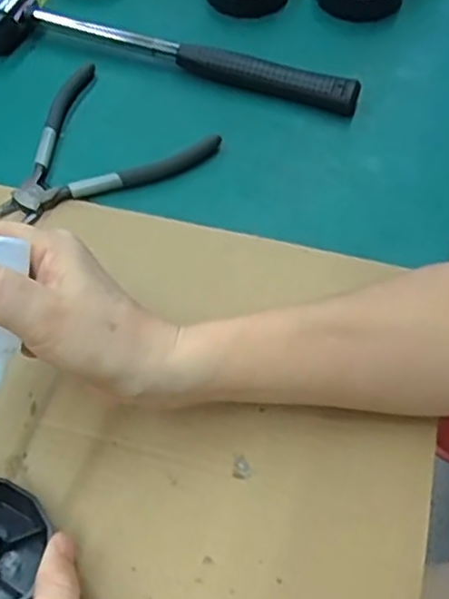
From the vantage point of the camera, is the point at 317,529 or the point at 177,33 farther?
the point at 177,33

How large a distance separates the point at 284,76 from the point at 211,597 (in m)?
0.34

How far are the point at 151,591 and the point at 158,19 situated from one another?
0.42 meters

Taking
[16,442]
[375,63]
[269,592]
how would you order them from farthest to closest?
[375,63] → [16,442] → [269,592]

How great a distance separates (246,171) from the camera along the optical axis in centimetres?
45.7

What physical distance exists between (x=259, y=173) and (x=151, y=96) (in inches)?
4.27

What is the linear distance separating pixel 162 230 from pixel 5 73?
19.2 cm

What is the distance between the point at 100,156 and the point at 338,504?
266 mm

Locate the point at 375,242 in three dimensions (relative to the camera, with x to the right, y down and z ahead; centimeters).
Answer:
(9.0, -3.4, 41.9)

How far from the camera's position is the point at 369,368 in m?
0.34

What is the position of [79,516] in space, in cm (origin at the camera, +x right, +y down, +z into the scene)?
(-7.1, 10.6, 33.7)

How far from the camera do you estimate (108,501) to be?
341 mm

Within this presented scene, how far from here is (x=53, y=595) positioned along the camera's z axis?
0.28 meters

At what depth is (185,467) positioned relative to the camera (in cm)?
35.1

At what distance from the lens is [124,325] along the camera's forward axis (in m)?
0.30

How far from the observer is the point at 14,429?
14.17 inches

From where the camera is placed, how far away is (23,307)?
282mm

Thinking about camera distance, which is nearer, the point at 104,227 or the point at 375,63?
the point at 104,227

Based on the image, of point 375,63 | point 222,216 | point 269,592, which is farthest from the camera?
point 375,63

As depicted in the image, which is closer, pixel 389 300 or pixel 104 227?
pixel 389 300

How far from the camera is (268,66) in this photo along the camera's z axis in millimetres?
485

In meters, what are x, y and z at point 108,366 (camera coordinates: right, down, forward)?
(-0.051, 0.029, 0.299)

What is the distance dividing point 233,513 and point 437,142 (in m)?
0.29
